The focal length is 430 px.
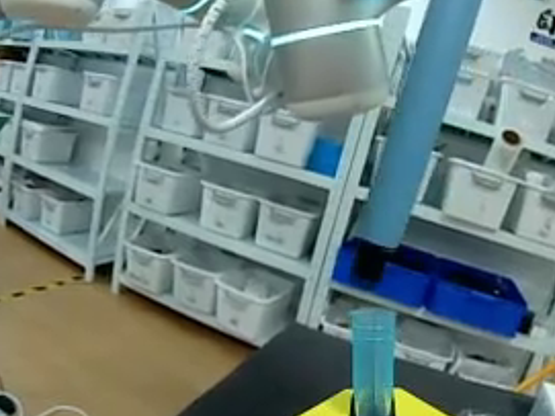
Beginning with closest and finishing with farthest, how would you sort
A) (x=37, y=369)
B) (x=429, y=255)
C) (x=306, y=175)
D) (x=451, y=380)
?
(x=451, y=380) → (x=37, y=369) → (x=306, y=175) → (x=429, y=255)

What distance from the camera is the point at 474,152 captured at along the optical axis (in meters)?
2.025

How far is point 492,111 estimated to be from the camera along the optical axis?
1770mm

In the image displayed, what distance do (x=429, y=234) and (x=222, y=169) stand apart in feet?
4.255

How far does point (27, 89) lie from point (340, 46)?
324.7 centimetres

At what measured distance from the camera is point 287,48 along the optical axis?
0.372 metres

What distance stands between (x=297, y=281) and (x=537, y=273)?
1322mm

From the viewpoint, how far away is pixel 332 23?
34.8cm

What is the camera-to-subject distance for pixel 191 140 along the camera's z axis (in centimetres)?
217.8

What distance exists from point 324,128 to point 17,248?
2.217m

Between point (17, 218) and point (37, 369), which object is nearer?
point (37, 369)

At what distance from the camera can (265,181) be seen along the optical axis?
8.324ft

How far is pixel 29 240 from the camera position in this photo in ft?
9.264

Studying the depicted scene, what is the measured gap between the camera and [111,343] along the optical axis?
1873 millimetres

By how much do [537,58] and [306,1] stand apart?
2.232 m

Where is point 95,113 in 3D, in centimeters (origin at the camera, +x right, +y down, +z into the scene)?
(-111.8, -56.6, 240.9)

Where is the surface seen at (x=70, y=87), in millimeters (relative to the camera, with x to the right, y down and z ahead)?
(-1521, -862, 2778)

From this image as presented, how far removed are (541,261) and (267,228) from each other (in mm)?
1478

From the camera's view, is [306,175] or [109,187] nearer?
[306,175]

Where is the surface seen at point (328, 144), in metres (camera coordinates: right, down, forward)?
(0.228, -0.290, 1.952)

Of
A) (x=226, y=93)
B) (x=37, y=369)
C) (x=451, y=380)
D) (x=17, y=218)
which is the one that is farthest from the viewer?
(x=17, y=218)

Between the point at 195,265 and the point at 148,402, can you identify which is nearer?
the point at 148,402

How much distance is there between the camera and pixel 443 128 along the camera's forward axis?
2.081m
